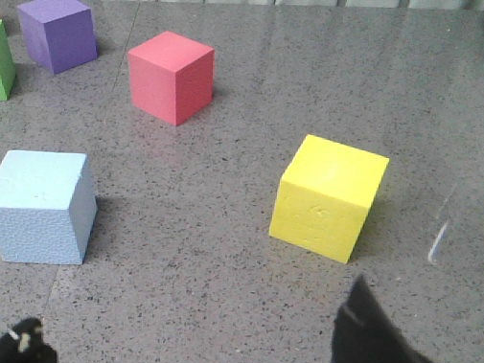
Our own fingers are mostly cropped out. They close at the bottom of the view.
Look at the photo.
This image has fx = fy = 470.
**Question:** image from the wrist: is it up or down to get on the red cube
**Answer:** up

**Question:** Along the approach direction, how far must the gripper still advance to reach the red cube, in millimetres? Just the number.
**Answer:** 363

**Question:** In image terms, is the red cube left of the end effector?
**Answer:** yes

